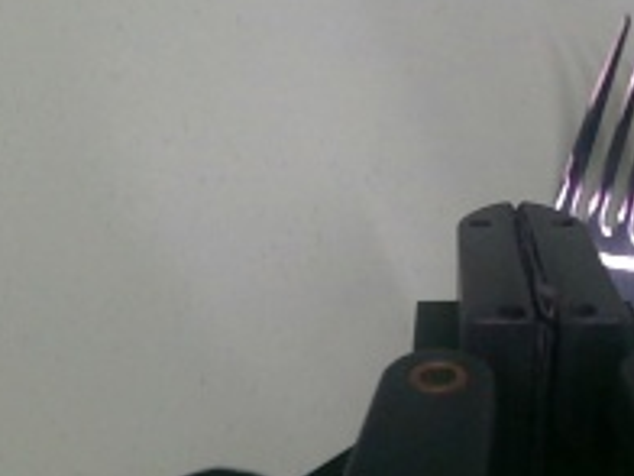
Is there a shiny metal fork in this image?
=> Yep.
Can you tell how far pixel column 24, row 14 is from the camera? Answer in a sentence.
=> I'd estimate 17.8 cm.
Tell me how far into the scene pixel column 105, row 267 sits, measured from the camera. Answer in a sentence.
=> It's roughly 16.4 cm from the lens.
